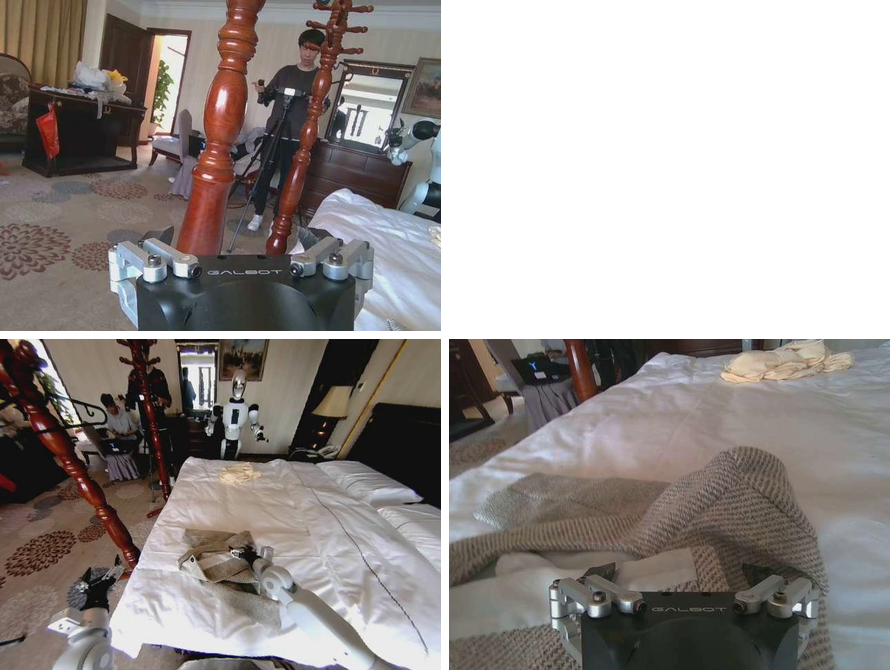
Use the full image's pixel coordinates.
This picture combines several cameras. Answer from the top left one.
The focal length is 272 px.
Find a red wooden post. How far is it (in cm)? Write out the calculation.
Pixel: (220, 131)
Opposite edges: (203, 122), (239, 129)
Apparent size = √((239 − 203)² + (129 − 122)²) = 37 px
Real size ≈ 7.1 cm
Depth = focal length × real size ÷ apparent size = 272 × 7.1 ÷ 37 = 52.2 cm
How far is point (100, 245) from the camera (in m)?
1.677
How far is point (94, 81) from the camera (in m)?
2.825
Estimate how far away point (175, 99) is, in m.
5.123
